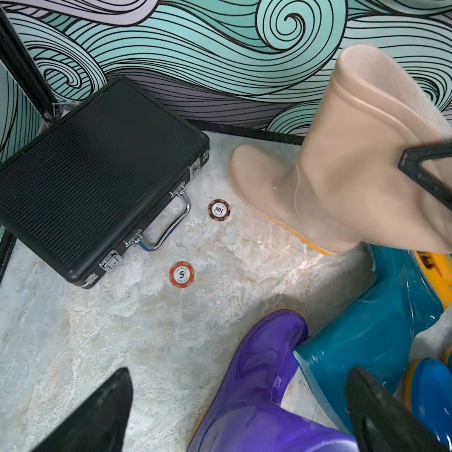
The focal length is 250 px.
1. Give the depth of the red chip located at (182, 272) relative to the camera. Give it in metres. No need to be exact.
Approx. 0.42 m
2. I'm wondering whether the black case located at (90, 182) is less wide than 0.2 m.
No
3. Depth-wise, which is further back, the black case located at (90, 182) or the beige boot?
The black case
